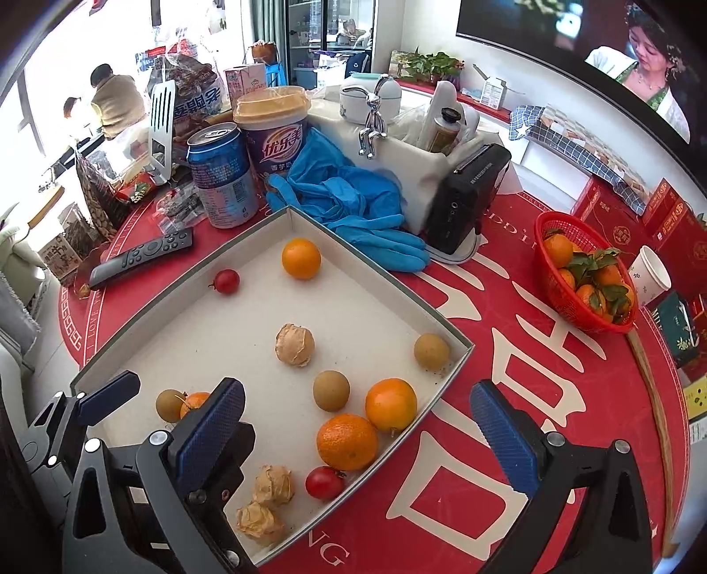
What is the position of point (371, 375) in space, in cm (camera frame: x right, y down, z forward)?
(1.2, 5.5, 19.7)

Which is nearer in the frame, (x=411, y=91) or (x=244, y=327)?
(x=244, y=327)

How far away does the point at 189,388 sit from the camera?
0.180 m

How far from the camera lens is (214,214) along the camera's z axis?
0.259 metres

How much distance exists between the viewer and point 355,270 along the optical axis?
23.3 cm

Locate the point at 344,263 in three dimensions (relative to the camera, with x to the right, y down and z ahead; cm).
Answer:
(-1.0, -3.4, 23.8)

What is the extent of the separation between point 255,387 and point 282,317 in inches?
2.47

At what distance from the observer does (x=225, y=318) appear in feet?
0.710

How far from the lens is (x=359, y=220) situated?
9.54 inches

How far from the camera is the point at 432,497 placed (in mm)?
150

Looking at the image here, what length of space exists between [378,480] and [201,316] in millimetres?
197

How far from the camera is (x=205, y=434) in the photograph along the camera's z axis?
0.236ft

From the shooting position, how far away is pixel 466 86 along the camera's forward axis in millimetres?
1217

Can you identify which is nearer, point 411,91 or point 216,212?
point 216,212

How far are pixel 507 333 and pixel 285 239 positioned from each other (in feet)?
0.772

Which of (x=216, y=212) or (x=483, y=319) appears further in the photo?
(x=216, y=212)

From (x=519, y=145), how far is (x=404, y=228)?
4.610 ft
